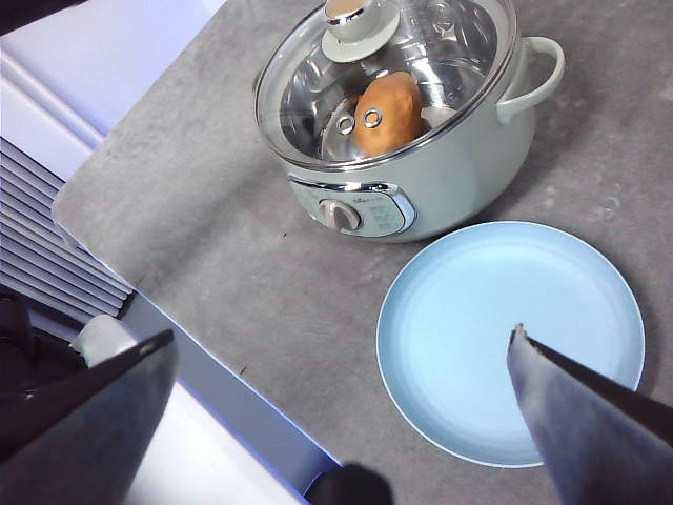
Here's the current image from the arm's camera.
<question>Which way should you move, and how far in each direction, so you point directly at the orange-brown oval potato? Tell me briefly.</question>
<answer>1.8 inches right and 1.9 inches up.</answer>
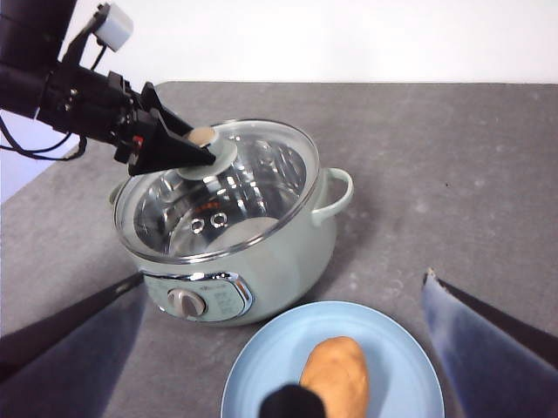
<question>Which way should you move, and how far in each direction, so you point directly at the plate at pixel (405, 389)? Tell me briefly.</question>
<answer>4.4 inches right and 8.6 inches down.</answer>
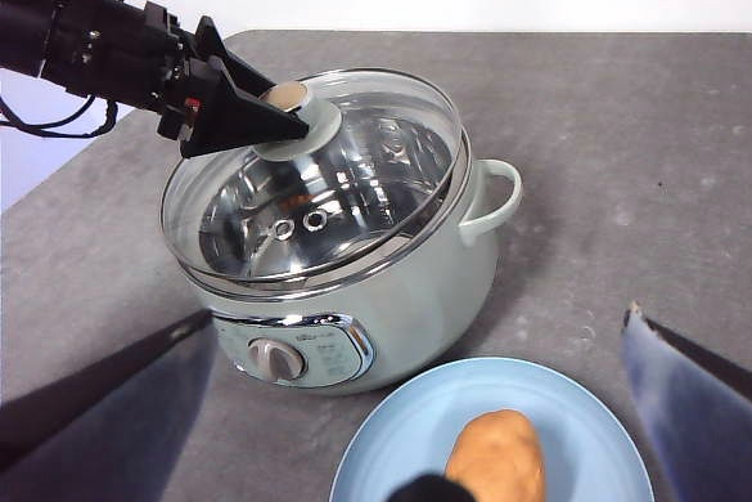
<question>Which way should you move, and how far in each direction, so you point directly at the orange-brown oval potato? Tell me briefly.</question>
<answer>1.7 inches right and 7.2 inches down.</answer>
